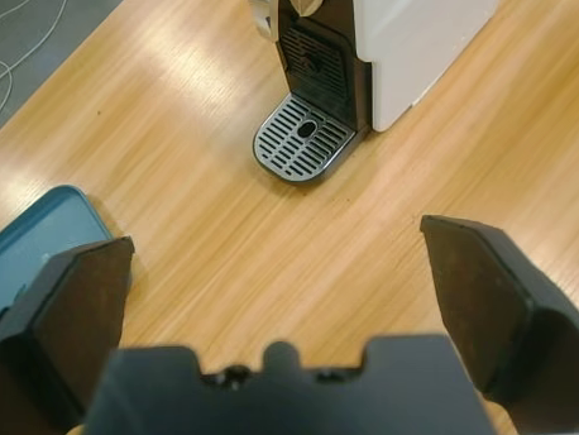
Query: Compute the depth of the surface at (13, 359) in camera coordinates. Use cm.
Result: 7 centimetres.
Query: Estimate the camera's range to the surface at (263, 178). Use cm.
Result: 39 centimetres.
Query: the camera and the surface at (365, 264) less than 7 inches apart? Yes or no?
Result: No.
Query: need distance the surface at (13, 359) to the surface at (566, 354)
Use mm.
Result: 105 millimetres.
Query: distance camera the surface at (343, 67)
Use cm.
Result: 29 centimetres.
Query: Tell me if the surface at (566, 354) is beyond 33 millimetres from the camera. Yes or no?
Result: Yes.
